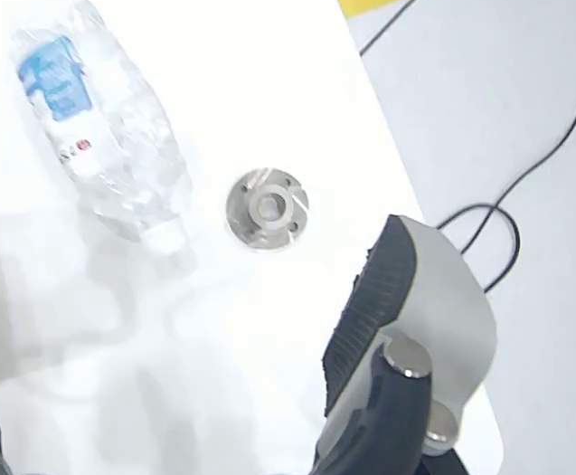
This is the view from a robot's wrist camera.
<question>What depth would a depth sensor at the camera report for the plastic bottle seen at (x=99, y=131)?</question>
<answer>about 251 mm</answer>
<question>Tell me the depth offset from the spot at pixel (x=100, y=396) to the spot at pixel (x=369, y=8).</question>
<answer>about 610 mm</answer>
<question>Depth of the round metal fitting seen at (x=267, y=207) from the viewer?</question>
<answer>about 314 mm</answer>
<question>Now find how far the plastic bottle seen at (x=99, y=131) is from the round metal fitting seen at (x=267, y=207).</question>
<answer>about 126 mm</answer>
